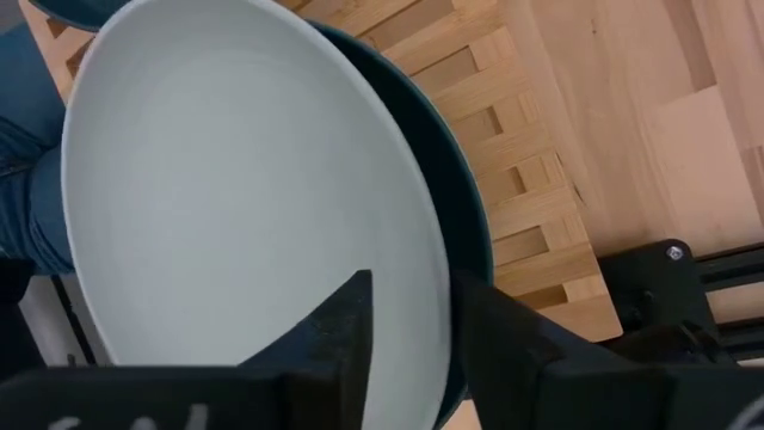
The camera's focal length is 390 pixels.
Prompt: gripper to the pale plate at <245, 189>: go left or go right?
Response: left

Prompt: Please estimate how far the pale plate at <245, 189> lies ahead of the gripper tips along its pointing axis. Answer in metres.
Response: 0.056 metres

